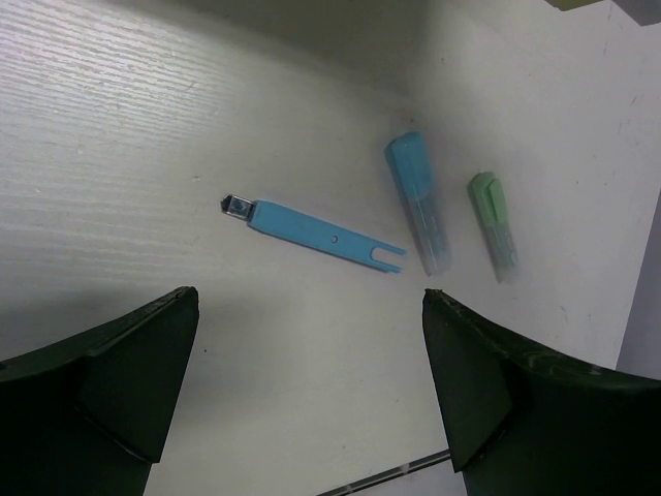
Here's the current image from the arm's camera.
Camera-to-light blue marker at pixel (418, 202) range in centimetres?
Roughly 29.5 cm from the viewpoint.
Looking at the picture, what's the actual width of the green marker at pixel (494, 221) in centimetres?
2.2 cm or so.
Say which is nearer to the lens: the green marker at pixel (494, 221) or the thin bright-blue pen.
The thin bright-blue pen, I think.
